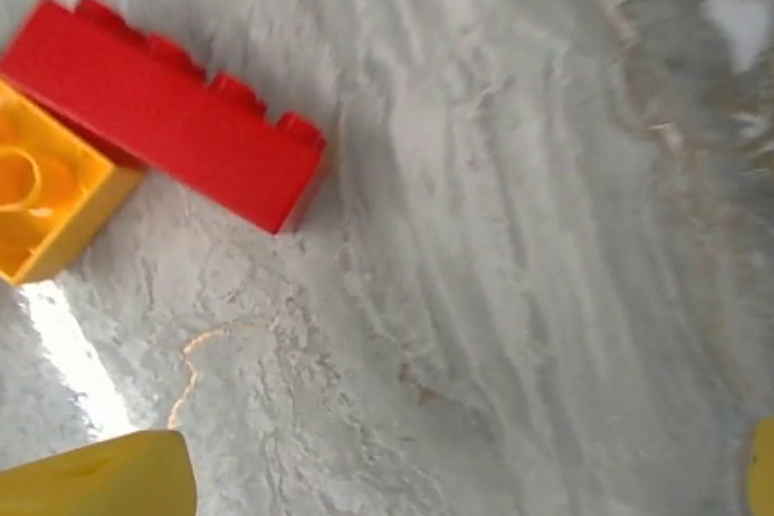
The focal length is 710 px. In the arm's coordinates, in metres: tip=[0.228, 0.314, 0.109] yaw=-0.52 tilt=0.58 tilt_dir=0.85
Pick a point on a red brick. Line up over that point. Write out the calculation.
Red brick: at (169, 113)
Spot straight below the gripper: (426, 374)
Offset right in the picture ≈ -0.053 m
Offset up in the picture ≈ 0.056 m
Picture right, in the arm's axes = (cos(yaw), sin(yaw)) = (cos(-0.52), sin(-0.52)) = (0.868, -0.497)
Picture up, in the arm's axes = (-sin(yaw), cos(yaw)) = (0.497, 0.868)
Move = offset right × picture right + offset up × picture up = -0.053 × (0.868, -0.497) + 0.056 × (0.497, 0.868) = (-0.018, 0.075) m
Target = tip + move = (0.228, 0.314) + (-0.018, 0.075) = (0.210, 0.389) m
Distance to move = √((-0.018)² + 0.075²) = 0.077 m
Lined up before the move (within 0.02 m)? 0.077 ≥ 0.02, so no
